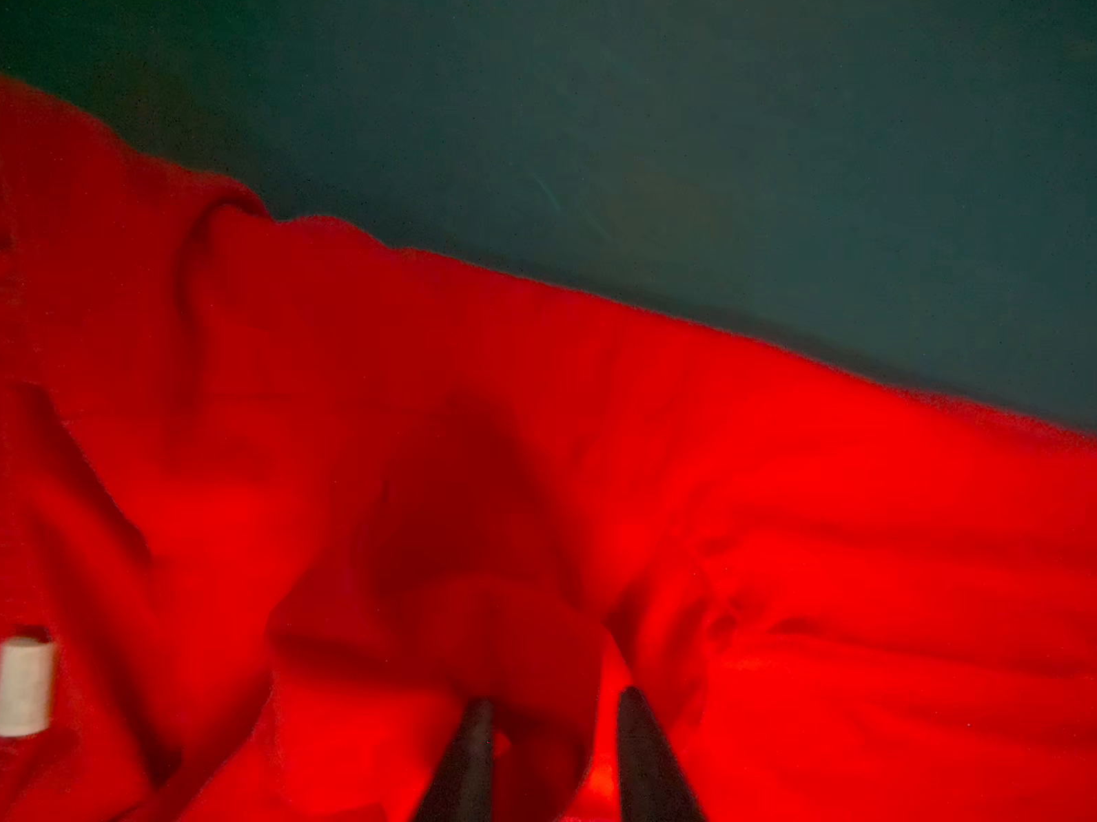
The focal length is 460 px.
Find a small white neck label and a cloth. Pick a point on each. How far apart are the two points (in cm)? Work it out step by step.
Small white neck label: pixel (25, 662), depth ~ 13.1 cm
Cloth: pixel (342, 485), depth ~ 13.7 cm
Offset in the image plane ~ 10.0 cm
Depth offset = 13.7 - 13.1 = 0.6 cm
Total distance = sqrt(offset in the image plane**2 + depth offset**2) = sqrt(10.0**2 + 0.6**2) = 10.0 cm
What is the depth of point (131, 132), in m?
0.13
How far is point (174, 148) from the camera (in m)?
0.13
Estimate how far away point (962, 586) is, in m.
0.19
